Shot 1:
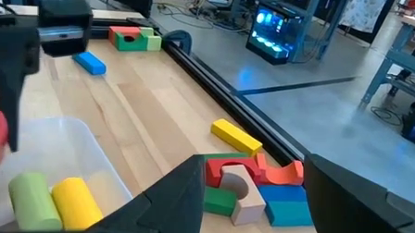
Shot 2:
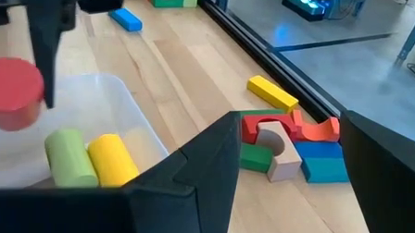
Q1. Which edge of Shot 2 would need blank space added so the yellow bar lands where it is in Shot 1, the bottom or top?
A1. Top.

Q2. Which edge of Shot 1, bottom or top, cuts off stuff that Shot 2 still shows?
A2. Bottom.

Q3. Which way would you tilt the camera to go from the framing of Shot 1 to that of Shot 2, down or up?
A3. Down.

